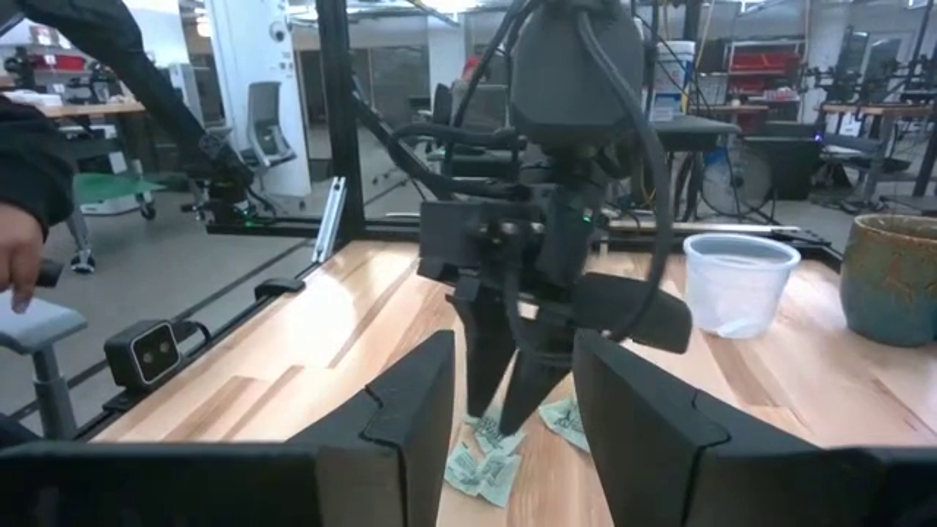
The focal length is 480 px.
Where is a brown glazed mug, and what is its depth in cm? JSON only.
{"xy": [889, 258], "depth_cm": 44.0}
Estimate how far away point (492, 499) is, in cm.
30.2
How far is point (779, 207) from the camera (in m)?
3.533
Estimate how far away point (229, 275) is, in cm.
292.9
